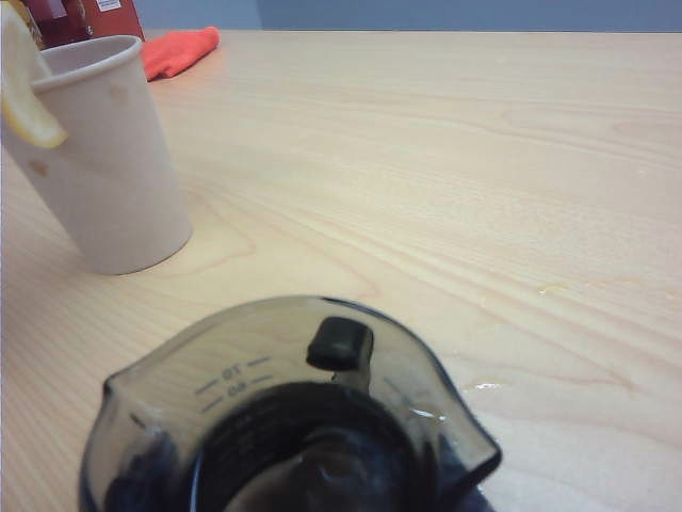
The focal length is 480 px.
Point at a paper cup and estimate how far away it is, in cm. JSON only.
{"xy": [108, 181], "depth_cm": 20.5}
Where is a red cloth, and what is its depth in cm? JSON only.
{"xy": [176, 50], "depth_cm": 56.6}
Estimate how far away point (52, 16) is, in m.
0.75
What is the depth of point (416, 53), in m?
0.46
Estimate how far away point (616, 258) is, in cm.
18.8
